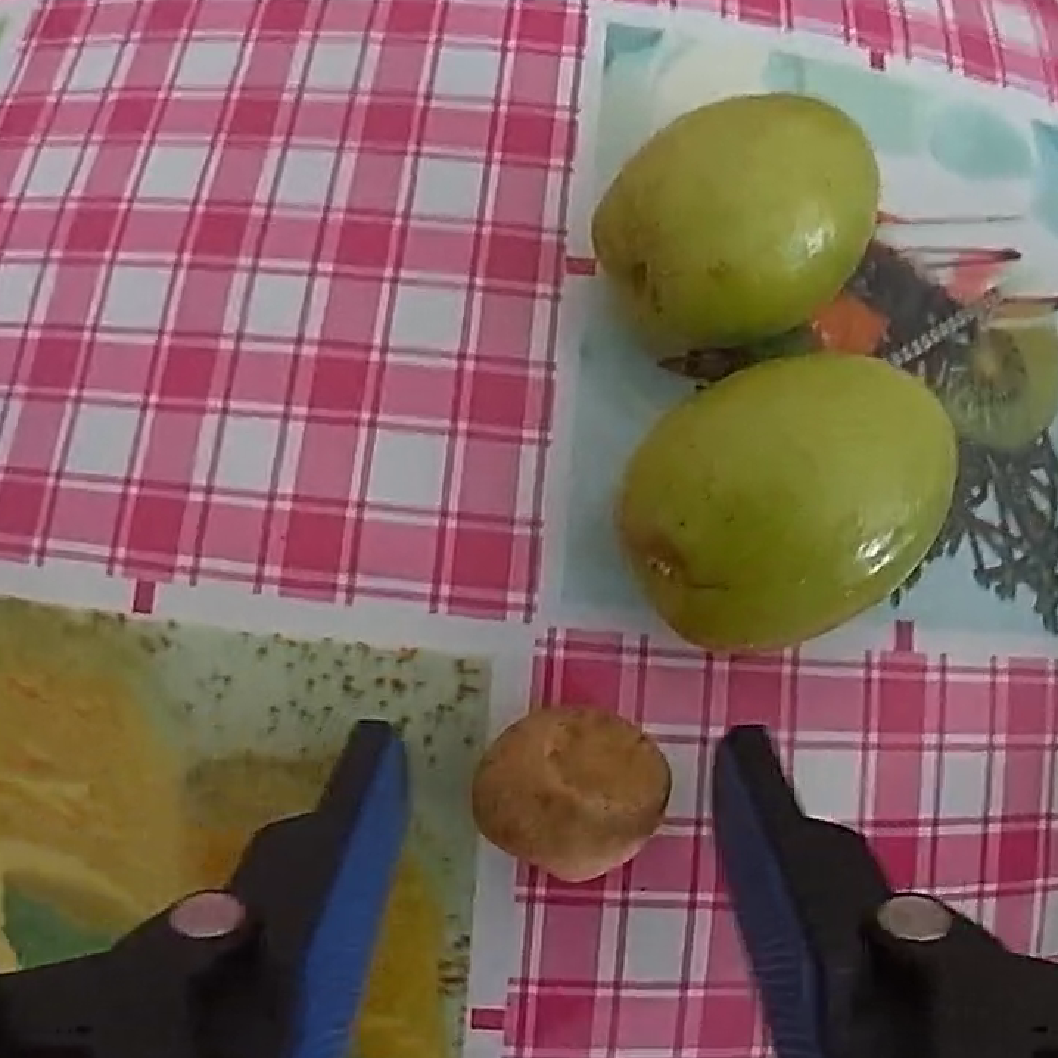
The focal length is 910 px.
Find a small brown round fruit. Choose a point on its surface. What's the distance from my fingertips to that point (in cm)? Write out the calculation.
Where the fingertips would meet: at (548, 740), depth ≈ 13.1 cm
Small brown round fruit: at (572, 789), depth ≈ 11.1 cm
Forward = object depth - fingertip depth = 11.1 - 13.1 = -2.0 cm
Right of the fingertips ≈ 0.3 cm
Down from the fingertips ≈ 0.1 cm
Distance = √(forward² + right² + down²) = √((-2.0)² + 0.3² + 0.1²) = 2.0 cm
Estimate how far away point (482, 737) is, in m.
0.132
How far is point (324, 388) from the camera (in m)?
0.142
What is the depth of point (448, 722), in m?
0.132
